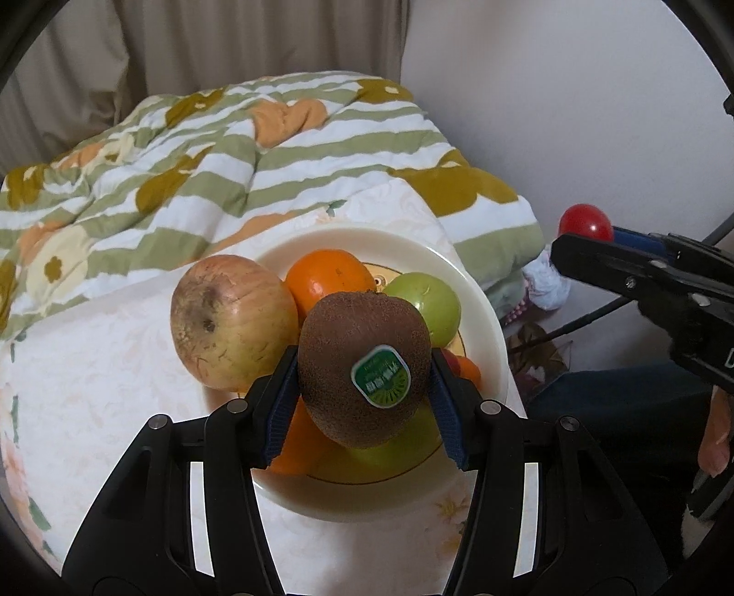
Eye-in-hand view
Operator: If the brown kiwi stays put and the blotchy apple is nudged sideways toward it, is the blotchy apple nudged left or right?
(A) left
(B) right
Robot: B
Operator: Suppose a coordinate system puts the blotchy apple at a lower x than the brown kiwi. Toward which image side, right or left, does x increase?
(A) right
(B) left
Robot: A
